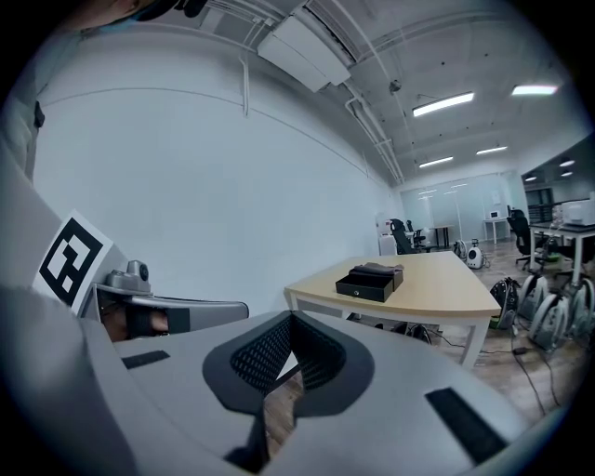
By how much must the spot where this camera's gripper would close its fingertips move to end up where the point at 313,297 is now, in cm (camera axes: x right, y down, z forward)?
(8.9, 25.5, 58.2)

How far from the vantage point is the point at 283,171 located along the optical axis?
1019 millimetres

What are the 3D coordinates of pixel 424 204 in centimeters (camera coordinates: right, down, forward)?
(434.1, -114.2, 378.8)

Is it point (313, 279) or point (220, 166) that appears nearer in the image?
point (220, 166)

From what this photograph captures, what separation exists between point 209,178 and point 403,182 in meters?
5.804

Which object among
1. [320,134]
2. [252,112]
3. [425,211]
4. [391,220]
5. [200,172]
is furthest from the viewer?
[425,211]

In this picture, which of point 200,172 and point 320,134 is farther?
point 320,134

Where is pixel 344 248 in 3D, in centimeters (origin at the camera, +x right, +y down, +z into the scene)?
(51.1, 11.5, 149.2)

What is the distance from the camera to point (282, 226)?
0.954 metres

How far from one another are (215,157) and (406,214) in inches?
222.41

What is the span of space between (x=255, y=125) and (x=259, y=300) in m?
1.237

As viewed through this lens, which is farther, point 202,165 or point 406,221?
point 406,221

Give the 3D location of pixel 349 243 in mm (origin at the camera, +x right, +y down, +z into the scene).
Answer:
(598, 57, 1581)

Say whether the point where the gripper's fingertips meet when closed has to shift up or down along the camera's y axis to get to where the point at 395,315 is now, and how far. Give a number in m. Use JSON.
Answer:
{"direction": "down", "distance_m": 0.220}

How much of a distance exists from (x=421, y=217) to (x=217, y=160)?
573.2 centimetres

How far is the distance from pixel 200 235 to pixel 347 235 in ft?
4.688

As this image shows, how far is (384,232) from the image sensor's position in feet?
7.814

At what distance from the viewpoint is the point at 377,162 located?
3.356m

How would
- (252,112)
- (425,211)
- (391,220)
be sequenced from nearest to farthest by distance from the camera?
(252,112)
(391,220)
(425,211)

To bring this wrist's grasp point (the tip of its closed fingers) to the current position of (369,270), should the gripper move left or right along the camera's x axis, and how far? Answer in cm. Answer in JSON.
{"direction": "right", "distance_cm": 36.7}

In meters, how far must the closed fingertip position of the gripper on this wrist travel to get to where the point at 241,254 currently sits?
0.700

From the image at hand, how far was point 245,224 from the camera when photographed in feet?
2.546

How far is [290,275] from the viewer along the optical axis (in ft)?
3.102

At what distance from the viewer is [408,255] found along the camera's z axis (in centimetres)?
101.2

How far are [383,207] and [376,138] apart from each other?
159.1 centimetres

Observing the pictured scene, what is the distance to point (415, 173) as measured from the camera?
150.04 inches

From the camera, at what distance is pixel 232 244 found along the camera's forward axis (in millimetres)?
713
